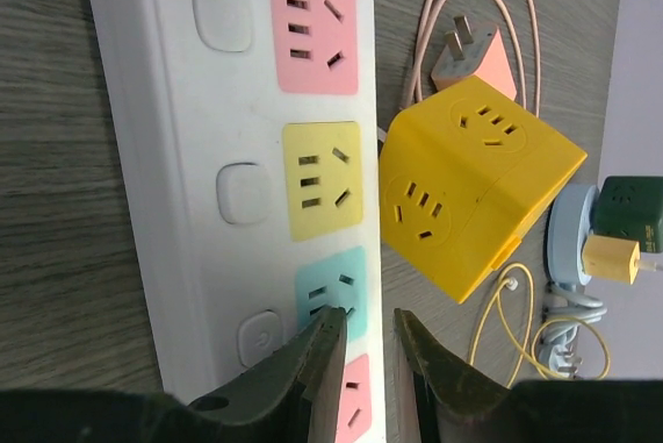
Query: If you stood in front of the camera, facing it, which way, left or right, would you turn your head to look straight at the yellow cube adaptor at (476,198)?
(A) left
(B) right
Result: A
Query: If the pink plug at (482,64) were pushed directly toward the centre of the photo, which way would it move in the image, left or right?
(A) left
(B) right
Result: A
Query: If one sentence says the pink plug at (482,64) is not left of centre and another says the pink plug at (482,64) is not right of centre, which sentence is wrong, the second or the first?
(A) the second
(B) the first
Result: A
